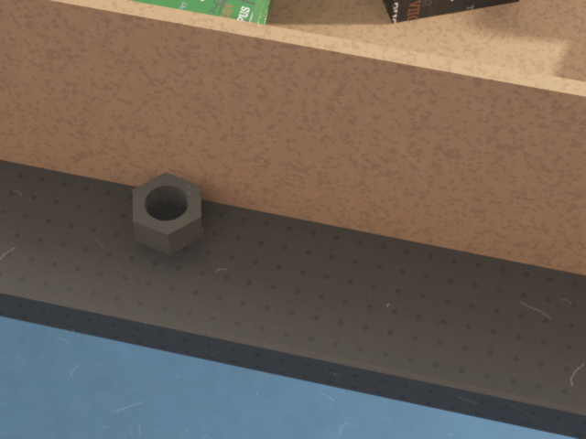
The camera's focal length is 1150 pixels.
Input: How much distance lies between pixel (52, 105) and the nut at (163, 197), point to point? Use a full sentence.
Output: The actual distance between pixel (52, 105) and the nut at (163, 197) is close to 3 inches.
Input: How far is the nut at (163, 197) from me, looking through this camera? Use a full sentence.
Output: The nut at (163, 197) lies at roughly 22 inches from the camera.
Input: In this photo, does pixel (174, 43) lie less than 8 inches from the point the shot was taken from?
Output: nope
Input: Find the depth of pixel (568, 67). Use a full sentence.
Output: From the viewpoint of this photo, pixel (568, 67) is 24 inches away.
Input: Depth-wise, how much farther is pixel (526, 66) than pixel (297, 136)? Use a full sentence.
Output: The camera's distance to pixel (526, 66) is greater than its distance to pixel (297, 136) by 4 inches.
Input: Quick one: depth of pixel (240, 240)? Use a full sentence.
Output: The camera is separated from pixel (240, 240) by 22 inches.
Input: what is distance of pixel (265, 148) to the camera
Use a full sentence.
Output: Pixel (265, 148) sits 21 inches from the camera.
Input: How far away from the viewer does pixel (52, 105) sit? Use a full sentence.
Output: The camera sees pixel (52, 105) at a depth of 21 inches.
